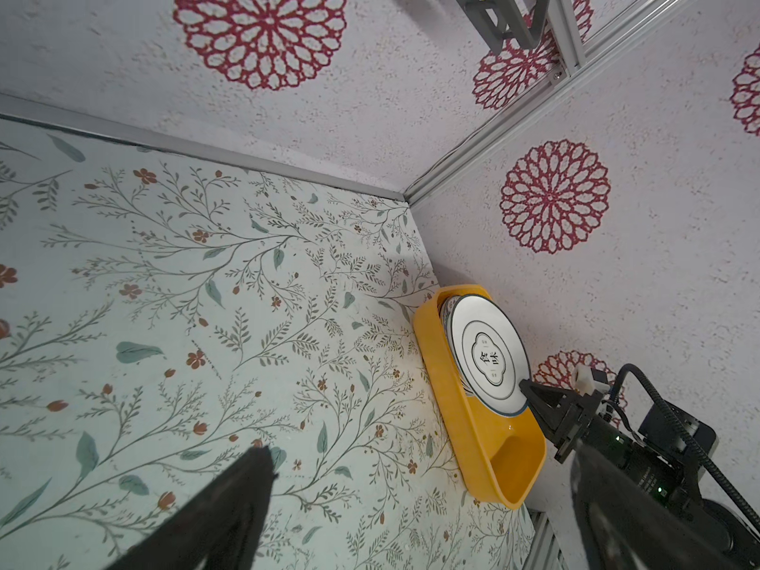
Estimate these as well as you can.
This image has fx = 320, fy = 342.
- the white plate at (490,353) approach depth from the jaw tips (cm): 33.5
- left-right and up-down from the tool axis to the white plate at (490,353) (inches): 4.5 right / 8.9 down
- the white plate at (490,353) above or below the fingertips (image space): above
